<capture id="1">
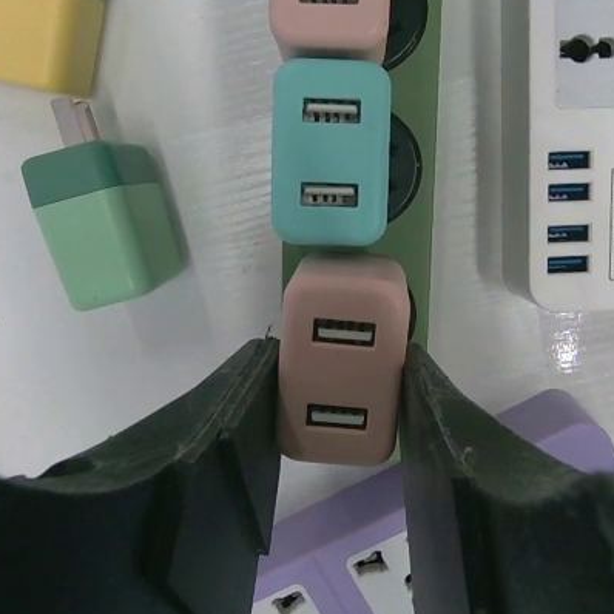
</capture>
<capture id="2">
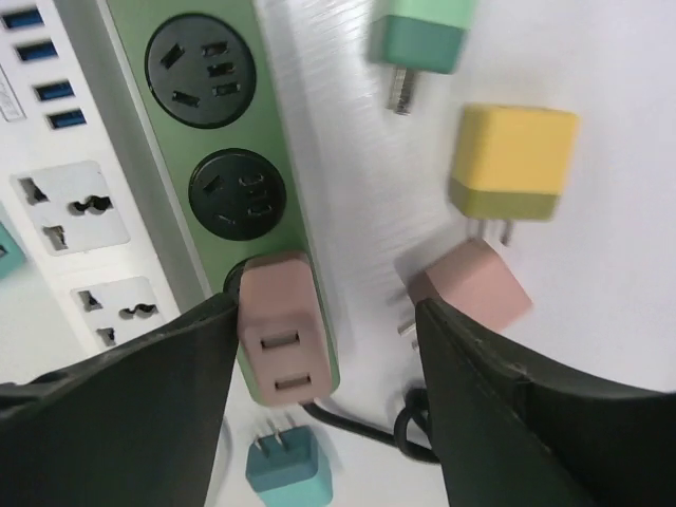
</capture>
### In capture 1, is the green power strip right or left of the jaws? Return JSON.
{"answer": "right"}

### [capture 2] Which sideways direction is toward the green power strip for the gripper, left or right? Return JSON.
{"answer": "left"}

